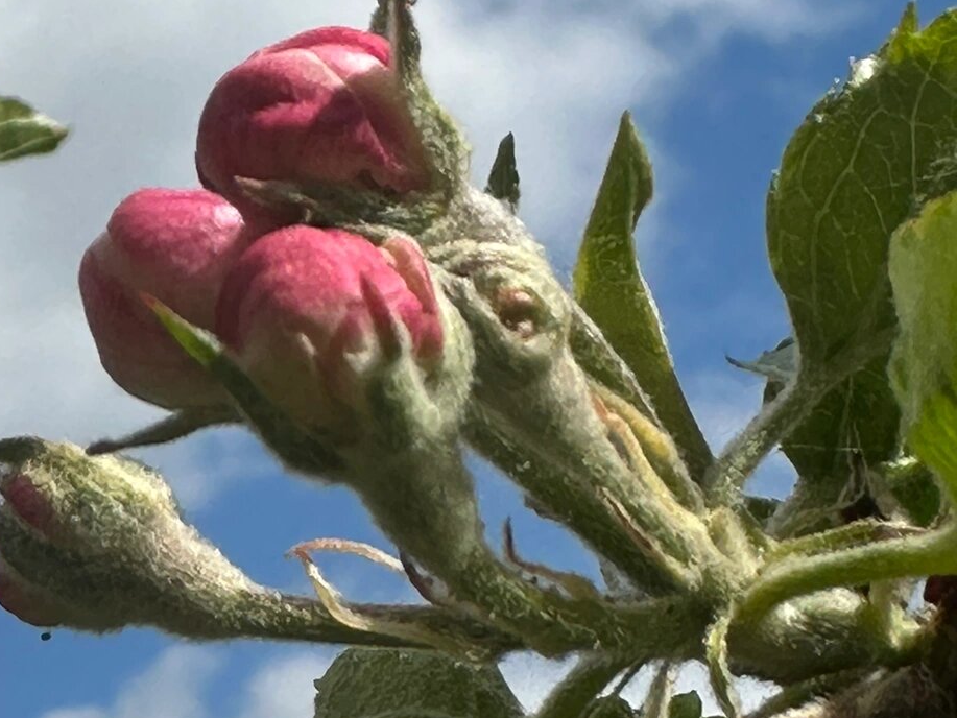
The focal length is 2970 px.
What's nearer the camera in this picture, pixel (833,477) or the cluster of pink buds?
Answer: cluster of pink buds
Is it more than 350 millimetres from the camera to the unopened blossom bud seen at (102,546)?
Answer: no
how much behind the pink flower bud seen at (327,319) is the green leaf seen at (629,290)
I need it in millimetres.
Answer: 30
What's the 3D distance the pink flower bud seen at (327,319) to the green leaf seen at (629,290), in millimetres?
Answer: 36
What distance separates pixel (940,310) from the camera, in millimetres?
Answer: 138
